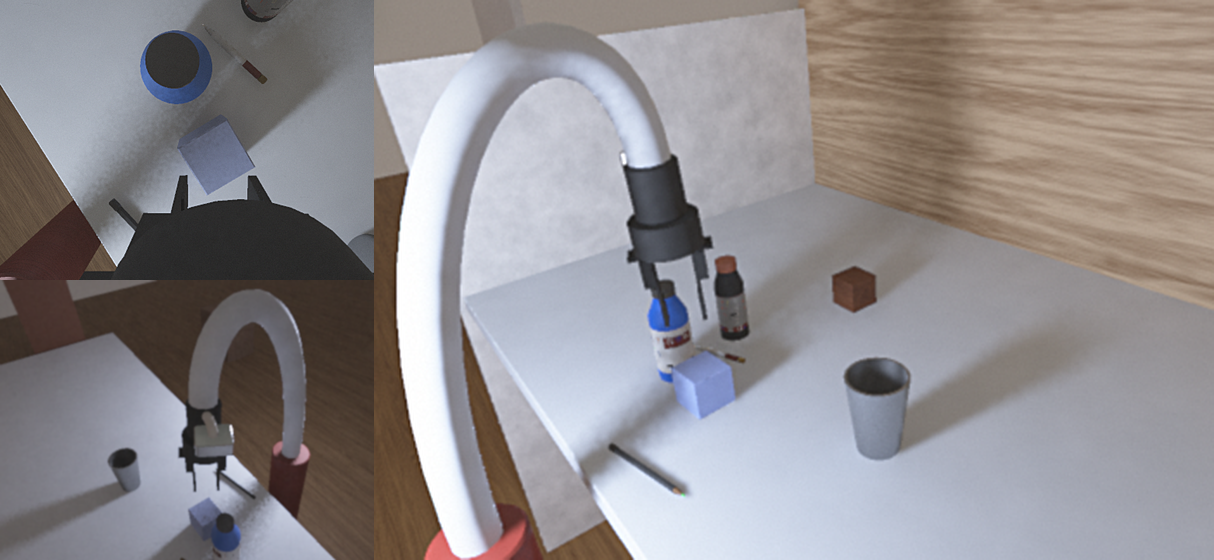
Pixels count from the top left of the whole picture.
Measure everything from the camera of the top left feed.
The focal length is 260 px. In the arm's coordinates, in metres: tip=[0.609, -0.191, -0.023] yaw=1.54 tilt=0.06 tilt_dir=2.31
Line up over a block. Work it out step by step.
Block: at (215, 154)
Where the gripper would land: (209, 162)
Gap right in the picture ≈ 0.005 m
Gap up in the picture ≈ 0.007 m
Picture right, in the arm's axes = (cos(yaw), sin(yaw)) = (cos(1.54), sin(1.54)) = (0.031, 1.000)
Picture up, in the arm's axes = (-sin(yaw), cos(yaw)) = (-1.000, 0.031)
Move = gap right × picture right + gap up × picture up = 0.005 × (0.031, 1.000) + 0.007 × (-1.000, 0.031) = (-0.007, 0.005) m
New position = tip + move = (0.609, -0.191) + (-0.007, 0.005) = (0.602, -0.186) m
Length of the move = √((-0.007)² + 0.005²) = 0.009 m
Lined up to begin with (within 0.02 m)? 0.009 < 0.02, so yes
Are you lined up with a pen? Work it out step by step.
Pen: at (235, 55)
Where the gripper would land: (209, 162)
Gap right in the picture ≈ 0.029 m
Gap up in the picture ≈ 0.099 m
Picture right, in the arm's axes = (cos(yaw), sin(yaw)) = (cos(1.54), sin(1.54)) = (0.031, 1.000)
Picture up, in the arm's axes = (-sin(yaw), cos(yaw)) = (-1.000, 0.031)
Move = gap right × picture right + gap up × picture up = 0.029 × (0.031, 1.000) + 0.099 × (-1.000, 0.031) = (-0.098, 0.032) m
New position = tip + move = (0.609, -0.191) + (-0.098, 0.032) = (0.511, -0.159) m
Length of the move = √((-0.098)² + 0.032²) = 0.103 m
Lined up (within 0.02 m)? 0.103 ≥ 0.02, so no
